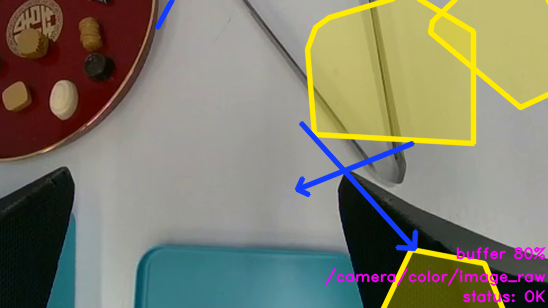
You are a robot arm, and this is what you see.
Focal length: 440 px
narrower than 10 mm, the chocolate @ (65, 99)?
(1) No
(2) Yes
(1)
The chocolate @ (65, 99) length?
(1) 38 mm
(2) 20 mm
(1)
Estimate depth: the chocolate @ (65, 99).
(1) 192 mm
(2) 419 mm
(2)
